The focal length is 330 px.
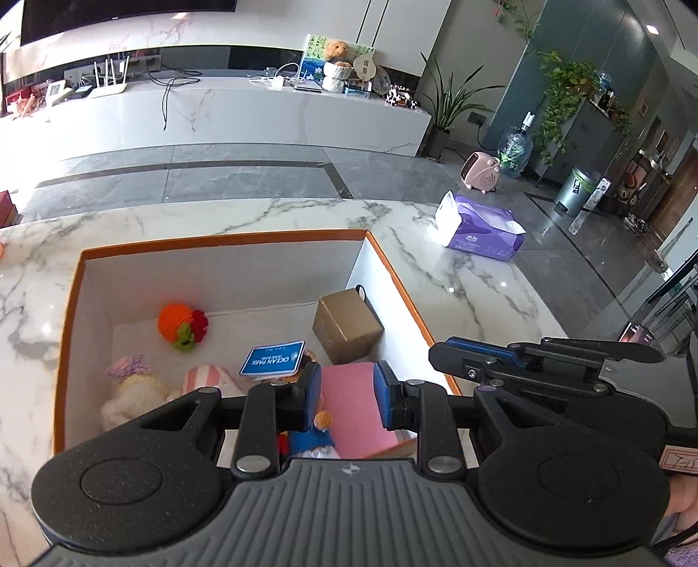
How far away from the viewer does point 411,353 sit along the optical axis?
0.293 meters

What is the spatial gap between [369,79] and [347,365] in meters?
1.769

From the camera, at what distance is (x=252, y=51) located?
4.430 feet

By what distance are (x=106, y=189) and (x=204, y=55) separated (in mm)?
895

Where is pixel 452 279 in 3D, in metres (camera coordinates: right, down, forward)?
(0.168, -0.019, 0.515)

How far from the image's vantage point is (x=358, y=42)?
1.429m

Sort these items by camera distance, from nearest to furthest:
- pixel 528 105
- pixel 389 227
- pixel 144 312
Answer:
pixel 144 312, pixel 389 227, pixel 528 105

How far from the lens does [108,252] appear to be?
0.761ft

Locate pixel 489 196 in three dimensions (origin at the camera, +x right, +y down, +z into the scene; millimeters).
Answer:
(896, -606, 1892)

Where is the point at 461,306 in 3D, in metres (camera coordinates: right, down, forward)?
(0.170, 0.023, 0.478)

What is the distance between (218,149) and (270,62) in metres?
0.608

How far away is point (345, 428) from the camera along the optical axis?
27.4cm

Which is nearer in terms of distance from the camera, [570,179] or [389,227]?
[389,227]

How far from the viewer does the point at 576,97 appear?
1758 millimetres

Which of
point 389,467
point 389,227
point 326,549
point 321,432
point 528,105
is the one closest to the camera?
point 326,549

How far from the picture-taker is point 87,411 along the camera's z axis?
0.181m

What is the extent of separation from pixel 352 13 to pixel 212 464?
1958mm

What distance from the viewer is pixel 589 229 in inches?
91.40

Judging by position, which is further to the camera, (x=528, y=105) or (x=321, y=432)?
(x=528, y=105)

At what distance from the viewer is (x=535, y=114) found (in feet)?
6.759

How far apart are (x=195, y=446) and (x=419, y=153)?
7.170 ft

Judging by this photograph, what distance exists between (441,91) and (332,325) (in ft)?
6.484
